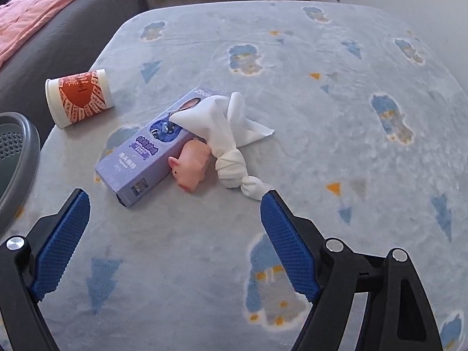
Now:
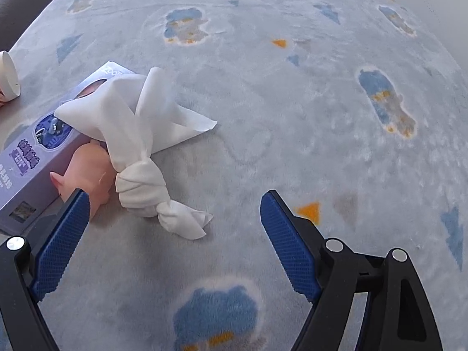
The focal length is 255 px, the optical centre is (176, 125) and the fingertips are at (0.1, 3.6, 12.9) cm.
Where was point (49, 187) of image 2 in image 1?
[165, 168]
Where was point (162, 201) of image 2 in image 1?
[245, 176]
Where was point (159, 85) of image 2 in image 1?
[239, 104]
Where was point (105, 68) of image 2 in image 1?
[197, 90]
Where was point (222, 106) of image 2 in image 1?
[277, 120]
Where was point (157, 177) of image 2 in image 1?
[242, 160]
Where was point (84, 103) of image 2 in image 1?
[194, 112]
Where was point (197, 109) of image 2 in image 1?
[260, 122]
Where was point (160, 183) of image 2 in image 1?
[244, 164]
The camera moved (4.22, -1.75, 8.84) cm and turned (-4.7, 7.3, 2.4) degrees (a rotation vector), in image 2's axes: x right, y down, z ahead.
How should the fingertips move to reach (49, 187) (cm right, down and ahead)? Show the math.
Same point in image 1: (165, 168)
Lens distortion: too large to triangulate
Estimated depth ≈ 15.1 cm
Right of the camera ≈ -8.4 cm
Down from the camera ≈ 4.1 cm
Offset = (right, down, depth) - fingertips = (-8.4, 4.1, 15.1) - (0.1, 3.6, 12.9) = (-8.5, 0.5, 2.2) cm
Between the fingers? no
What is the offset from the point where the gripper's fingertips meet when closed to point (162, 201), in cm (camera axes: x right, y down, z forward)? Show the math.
Same point in image 1: (245, 176)
Lens distortion: too large to triangulate
Estimated depth ≈ 13.6 cm
Right of the camera ≈ -0.8 cm
Down from the camera ≈ 4.2 cm
Offset = (right, down, depth) - fingertips = (-0.8, 4.2, 13.6) - (0.1, 3.6, 12.9) = (-0.9, 0.6, 0.7) cm
Between the fingers? maybe
